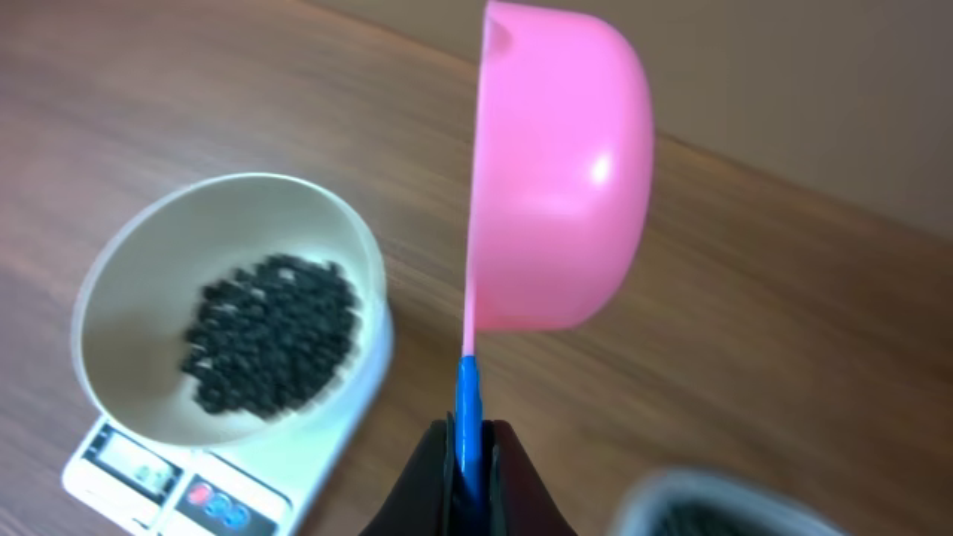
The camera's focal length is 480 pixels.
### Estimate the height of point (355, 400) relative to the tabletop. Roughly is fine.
Approx. 24 mm

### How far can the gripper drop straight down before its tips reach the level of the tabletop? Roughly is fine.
Approx. 255 mm

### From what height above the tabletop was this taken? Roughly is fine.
Approx. 356 mm

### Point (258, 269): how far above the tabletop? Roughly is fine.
Approx. 44 mm

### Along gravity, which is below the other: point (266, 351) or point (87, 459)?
Point (87, 459)

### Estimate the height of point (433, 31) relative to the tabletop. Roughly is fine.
Approx. 16 mm

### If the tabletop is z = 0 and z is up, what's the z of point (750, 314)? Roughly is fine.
Approx. 0 mm

